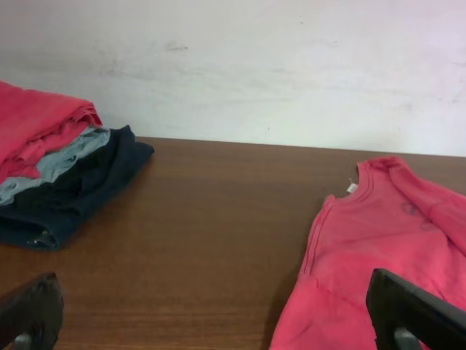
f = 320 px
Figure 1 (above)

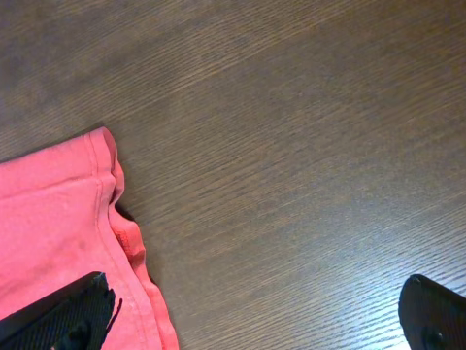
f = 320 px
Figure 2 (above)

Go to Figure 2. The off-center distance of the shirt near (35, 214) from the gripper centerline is 188 millimetres left.
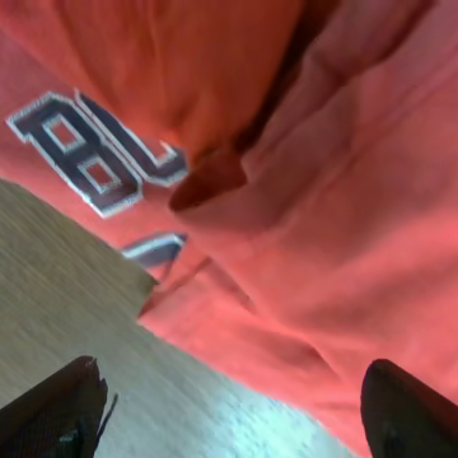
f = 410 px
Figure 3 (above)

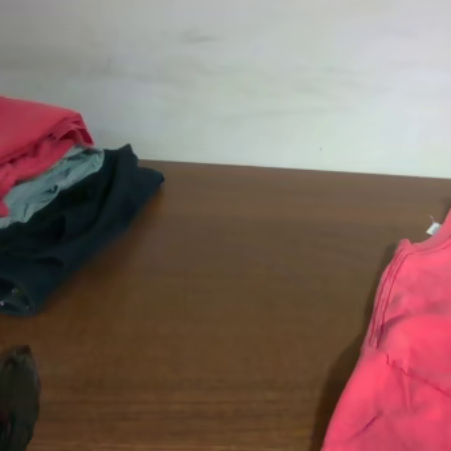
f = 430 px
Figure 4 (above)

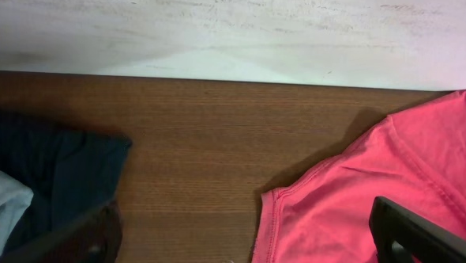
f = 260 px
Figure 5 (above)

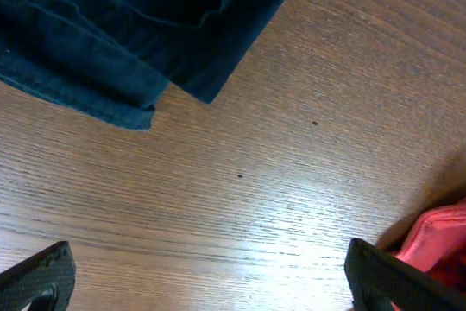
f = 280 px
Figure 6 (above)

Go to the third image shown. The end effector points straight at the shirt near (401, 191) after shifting 48 millimetres right and 32 millimetres up.
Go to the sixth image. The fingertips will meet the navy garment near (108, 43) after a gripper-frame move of 36 millimetres left, 65 millimetres up and 34 millimetres forward.
